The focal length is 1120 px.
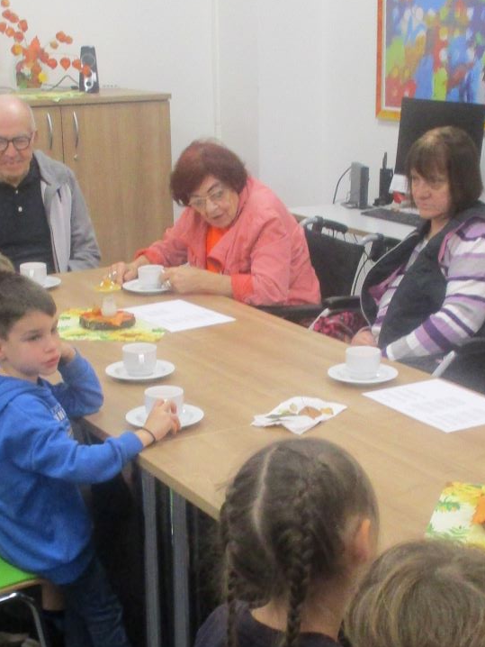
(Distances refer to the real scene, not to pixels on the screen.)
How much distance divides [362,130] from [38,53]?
1663 mm

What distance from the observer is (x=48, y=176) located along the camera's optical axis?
383 centimetres

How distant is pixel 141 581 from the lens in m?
2.82

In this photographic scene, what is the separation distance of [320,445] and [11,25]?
15.0 ft

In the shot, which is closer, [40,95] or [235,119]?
[40,95]

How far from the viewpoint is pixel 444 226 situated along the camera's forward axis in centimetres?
304

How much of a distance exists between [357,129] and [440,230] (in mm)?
2918

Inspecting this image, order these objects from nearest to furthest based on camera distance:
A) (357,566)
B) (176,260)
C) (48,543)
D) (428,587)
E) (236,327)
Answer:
(428,587)
(357,566)
(48,543)
(236,327)
(176,260)

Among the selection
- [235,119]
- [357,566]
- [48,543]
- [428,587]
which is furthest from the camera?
[235,119]

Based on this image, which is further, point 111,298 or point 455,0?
point 455,0

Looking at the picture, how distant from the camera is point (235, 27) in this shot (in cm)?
597

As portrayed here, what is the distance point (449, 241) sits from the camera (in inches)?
118

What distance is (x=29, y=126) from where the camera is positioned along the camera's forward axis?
3.66 metres

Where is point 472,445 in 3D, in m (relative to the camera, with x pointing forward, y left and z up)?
(2.06, -0.43, -0.23)

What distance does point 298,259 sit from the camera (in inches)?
141

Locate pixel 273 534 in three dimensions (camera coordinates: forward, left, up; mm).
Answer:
(1305, -37, -248)

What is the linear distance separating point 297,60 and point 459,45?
113cm

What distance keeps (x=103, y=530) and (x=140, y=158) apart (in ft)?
10.2

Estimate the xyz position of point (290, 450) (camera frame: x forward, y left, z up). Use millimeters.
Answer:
(1377, -59, -156)

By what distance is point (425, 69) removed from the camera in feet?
17.4

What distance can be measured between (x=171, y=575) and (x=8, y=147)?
1849mm

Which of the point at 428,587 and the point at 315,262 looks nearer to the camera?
the point at 428,587

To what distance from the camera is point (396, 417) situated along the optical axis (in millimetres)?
2219
